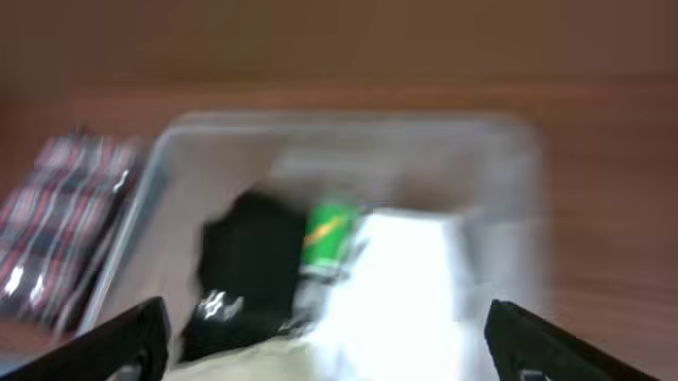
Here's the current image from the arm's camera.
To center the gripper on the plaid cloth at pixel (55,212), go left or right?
Left

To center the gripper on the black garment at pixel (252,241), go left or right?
Left

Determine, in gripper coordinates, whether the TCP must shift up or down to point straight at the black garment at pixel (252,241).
Down

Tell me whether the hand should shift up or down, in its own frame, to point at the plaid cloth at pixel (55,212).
Down

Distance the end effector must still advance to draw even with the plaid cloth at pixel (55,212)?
254 millimetres

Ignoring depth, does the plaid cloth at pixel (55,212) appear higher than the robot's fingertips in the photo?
Yep

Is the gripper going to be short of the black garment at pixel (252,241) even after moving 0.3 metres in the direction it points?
Nope

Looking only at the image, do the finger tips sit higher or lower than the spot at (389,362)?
Higher

